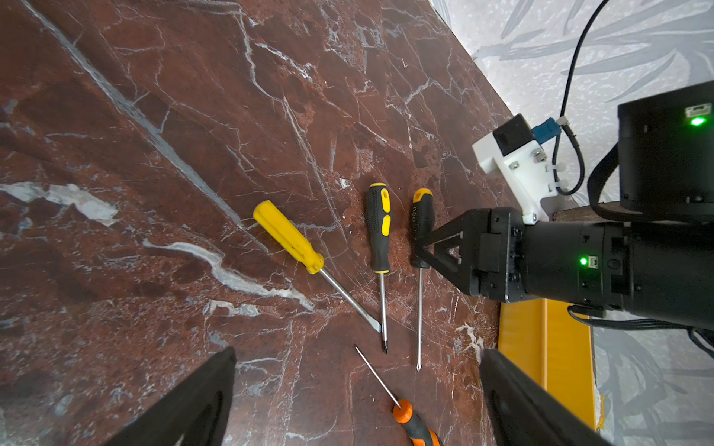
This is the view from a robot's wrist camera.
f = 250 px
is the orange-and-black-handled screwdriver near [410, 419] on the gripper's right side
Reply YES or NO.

YES

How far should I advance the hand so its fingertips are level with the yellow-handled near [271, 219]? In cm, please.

10.5 centimetres along the approach axis.

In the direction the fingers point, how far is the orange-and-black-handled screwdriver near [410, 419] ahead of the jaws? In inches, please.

Something like 2.7 inches.

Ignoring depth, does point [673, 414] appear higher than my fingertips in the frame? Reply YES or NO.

NO.

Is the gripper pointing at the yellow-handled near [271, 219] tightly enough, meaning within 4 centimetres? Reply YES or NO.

NO

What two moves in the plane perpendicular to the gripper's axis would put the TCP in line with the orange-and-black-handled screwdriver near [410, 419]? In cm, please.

The gripper should go 5.1 centimetres to the right and 17.0 centimetres down.

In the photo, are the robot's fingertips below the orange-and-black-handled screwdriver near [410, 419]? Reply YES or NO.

NO.

